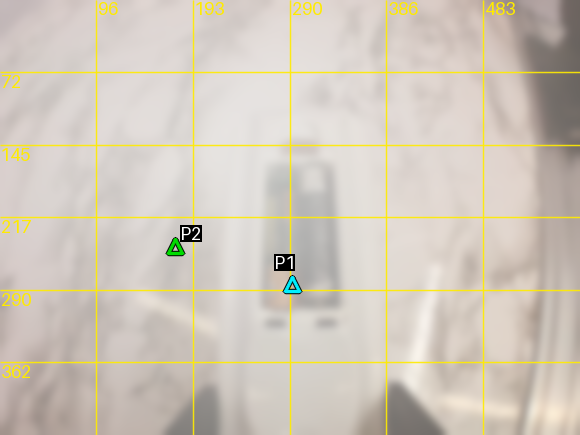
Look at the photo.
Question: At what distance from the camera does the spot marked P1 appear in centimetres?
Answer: 9.2

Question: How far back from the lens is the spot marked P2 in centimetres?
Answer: 21.0

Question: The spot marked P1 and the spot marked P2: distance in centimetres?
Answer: 14.0

